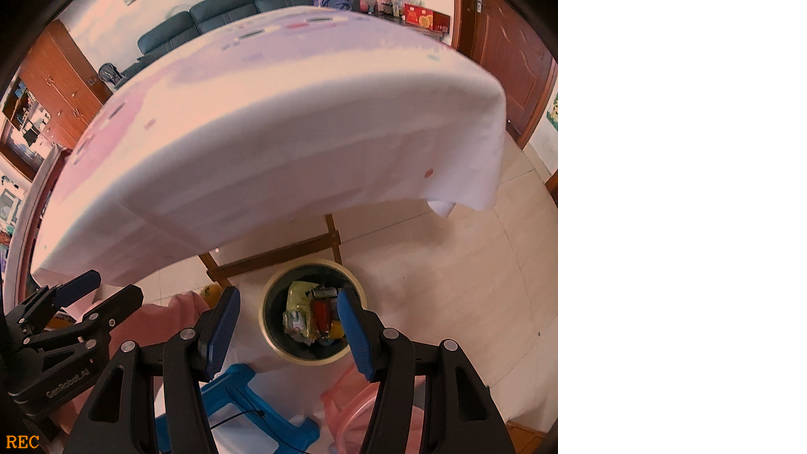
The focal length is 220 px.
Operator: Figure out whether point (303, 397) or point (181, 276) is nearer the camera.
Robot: point (303, 397)
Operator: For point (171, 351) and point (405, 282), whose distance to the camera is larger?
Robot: point (405, 282)
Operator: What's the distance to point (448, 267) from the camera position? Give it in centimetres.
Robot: 67.2 cm
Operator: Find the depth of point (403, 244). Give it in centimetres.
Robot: 74.6 cm
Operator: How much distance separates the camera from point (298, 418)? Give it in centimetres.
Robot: 57.0 cm
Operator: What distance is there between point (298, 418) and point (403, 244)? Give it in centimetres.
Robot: 77.7 cm
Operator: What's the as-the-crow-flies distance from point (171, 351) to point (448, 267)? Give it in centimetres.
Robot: 93.0 cm
